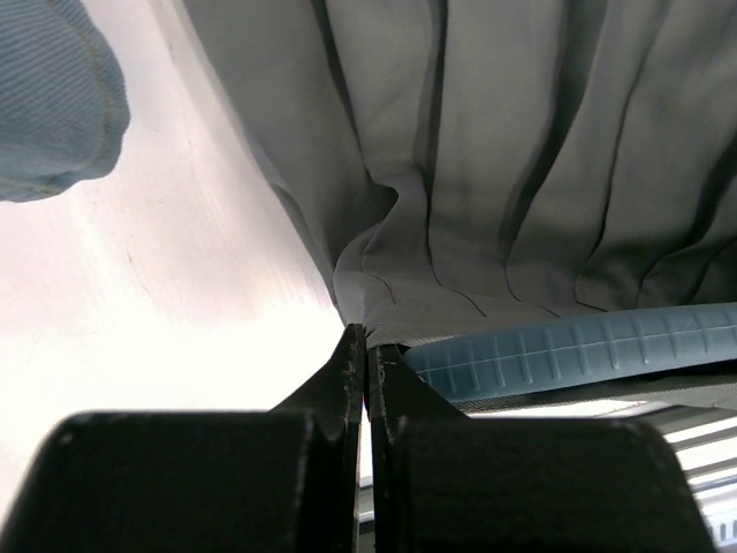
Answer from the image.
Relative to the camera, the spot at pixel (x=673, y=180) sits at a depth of 23.3 centimeters.
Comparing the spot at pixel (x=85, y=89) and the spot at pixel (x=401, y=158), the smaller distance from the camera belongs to the spot at pixel (x=85, y=89).
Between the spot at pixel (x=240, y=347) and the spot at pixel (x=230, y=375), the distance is 2.1 centimeters.
